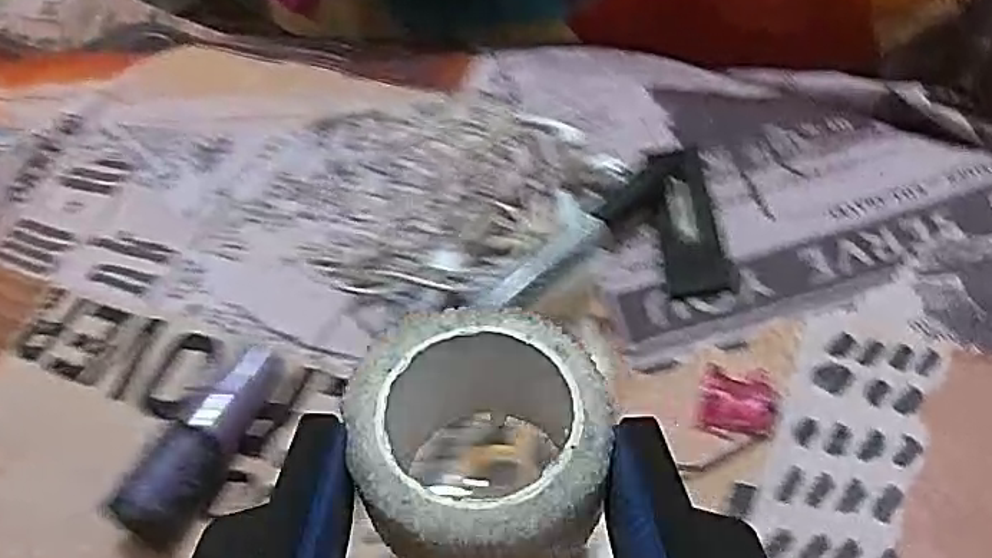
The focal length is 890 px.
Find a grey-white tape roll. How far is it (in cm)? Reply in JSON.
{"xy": [458, 363], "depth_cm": 13.2}
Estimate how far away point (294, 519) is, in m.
0.09
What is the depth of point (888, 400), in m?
0.26
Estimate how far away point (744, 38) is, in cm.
43.6
